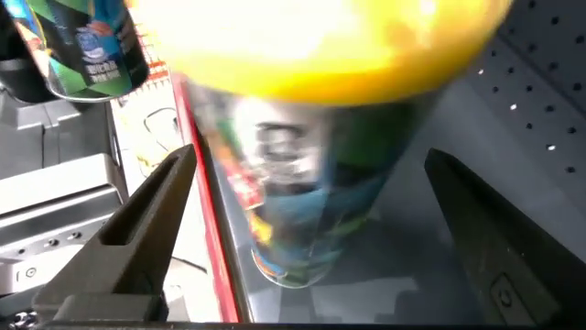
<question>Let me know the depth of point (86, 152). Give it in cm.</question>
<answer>About 39.4 centimetres.</answer>
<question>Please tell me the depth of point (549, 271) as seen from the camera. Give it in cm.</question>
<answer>About 6.7 centimetres.</answer>
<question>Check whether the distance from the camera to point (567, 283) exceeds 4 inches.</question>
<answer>Nope.</answer>
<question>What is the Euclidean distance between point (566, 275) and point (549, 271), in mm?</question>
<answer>About 3 millimetres.</answer>
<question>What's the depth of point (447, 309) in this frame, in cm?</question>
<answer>About 20.9 centimetres.</answer>
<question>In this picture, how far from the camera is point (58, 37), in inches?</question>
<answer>About 6.6 inches.</answer>
